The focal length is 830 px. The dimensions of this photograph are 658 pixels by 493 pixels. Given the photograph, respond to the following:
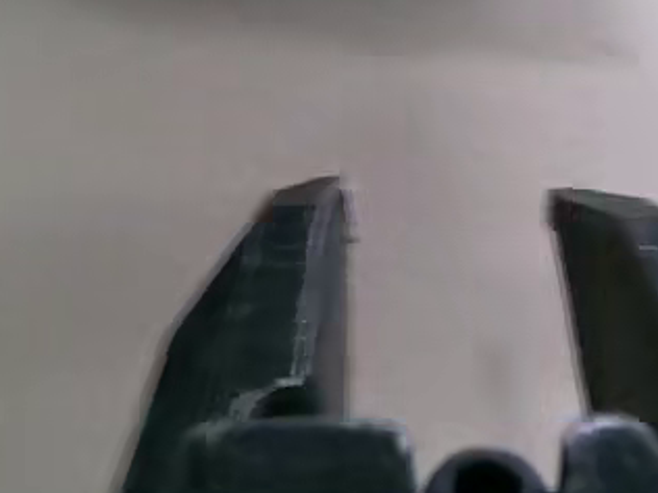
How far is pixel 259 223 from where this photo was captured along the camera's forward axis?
0.300 ft

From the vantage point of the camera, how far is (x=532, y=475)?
61mm

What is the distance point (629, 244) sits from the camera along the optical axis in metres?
0.081

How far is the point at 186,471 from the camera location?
62 millimetres

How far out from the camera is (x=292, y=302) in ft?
0.245
